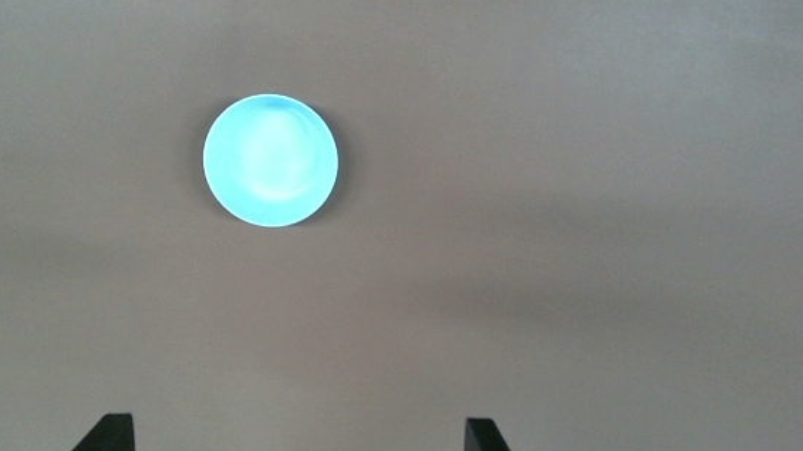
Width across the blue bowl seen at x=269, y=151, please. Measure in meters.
Something like 0.122 meters.
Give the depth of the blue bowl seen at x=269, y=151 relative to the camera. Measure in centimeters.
53.8 centimeters from the camera.
